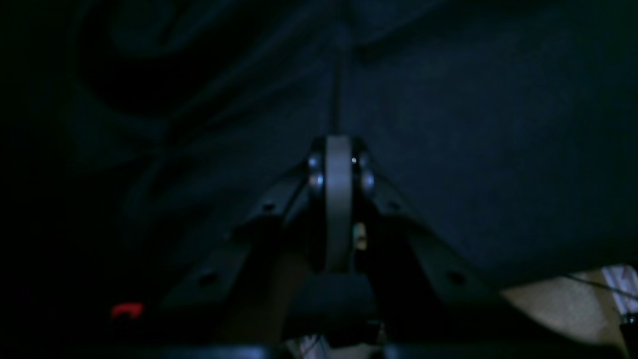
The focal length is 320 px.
How distant is the surface at [261, 2] from the surface at [541, 0] (centimetres)? Round it.
19
If I'm looking through this camera, how far away is the surface at [207, 133] (centimetres)? Round it.
27
Which has more distance from the camera: the surface at [367, 86] or the surface at [261, 2]?
surface at [261, 2]
